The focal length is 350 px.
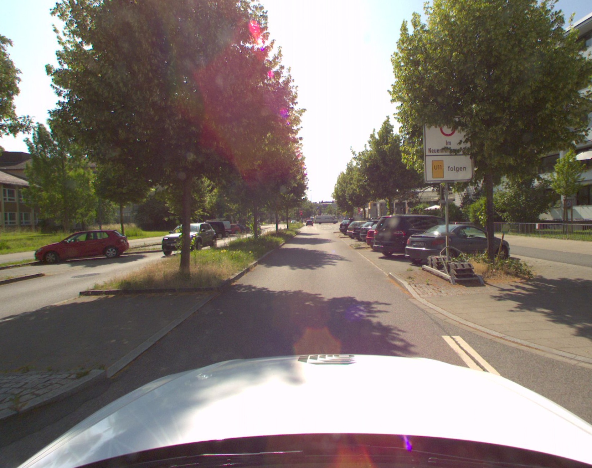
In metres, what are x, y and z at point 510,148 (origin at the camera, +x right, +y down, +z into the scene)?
(5.12, -2.00, 7.82)

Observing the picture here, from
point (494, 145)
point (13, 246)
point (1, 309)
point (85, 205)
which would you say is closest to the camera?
point (1, 309)

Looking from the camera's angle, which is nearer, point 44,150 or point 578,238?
point 578,238

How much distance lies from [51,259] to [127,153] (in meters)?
12.4

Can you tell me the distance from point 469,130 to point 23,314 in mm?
9742

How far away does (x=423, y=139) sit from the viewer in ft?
27.3

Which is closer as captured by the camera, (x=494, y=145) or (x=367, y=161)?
(x=494, y=145)

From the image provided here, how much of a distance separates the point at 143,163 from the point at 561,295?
8.98 m

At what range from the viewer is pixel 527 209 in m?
22.3

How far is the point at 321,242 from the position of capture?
2174 centimetres

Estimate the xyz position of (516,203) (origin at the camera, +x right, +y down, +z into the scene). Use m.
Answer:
(14.50, -2.00, 21.60)

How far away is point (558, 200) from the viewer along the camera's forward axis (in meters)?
24.4

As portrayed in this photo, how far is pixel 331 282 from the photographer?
322 inches

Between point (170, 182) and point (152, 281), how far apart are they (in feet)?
8.77

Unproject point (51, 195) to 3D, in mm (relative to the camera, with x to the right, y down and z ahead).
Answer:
(-27993, -4481, 42108)

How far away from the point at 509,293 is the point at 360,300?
2815 mm

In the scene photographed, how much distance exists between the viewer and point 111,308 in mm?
6194

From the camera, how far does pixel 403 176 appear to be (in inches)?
769

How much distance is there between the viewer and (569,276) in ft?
23.8

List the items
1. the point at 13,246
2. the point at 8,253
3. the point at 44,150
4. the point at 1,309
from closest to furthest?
the point at 1,309, the point at 8,253, the point at 13,246, the point at 44,150

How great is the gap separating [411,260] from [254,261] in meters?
5.42

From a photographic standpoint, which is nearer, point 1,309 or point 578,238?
point 1,309

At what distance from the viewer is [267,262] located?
40.1 feet
